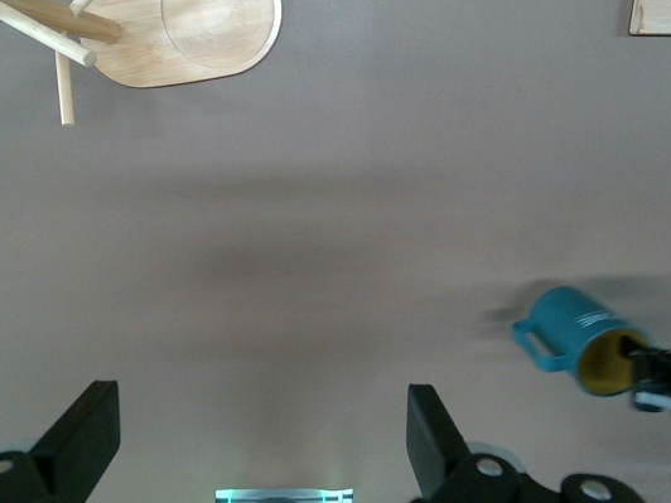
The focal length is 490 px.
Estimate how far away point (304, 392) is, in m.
0.642
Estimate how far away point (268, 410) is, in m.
0.648
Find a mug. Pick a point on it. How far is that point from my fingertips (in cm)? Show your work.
Where the fingertips would meet: pixel (265, 390), depth ~ 16.4 cm
Mug: pixel (583, 335), depth ~ 48.3 cm
Forward = object depth - fingertip depth = 48.3 - 16.4 = 31.9 cm
Right of the fingertips ~ 29.6 cm
Down from the fingertips ~ 6.7 cm
Straight-line distance = sqrt(forward**2 + right**2 + down**2) = sqrt(31.9**2 + 29.6**2 + 6.7**2) = 44.0 cm
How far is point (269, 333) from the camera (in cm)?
61.8
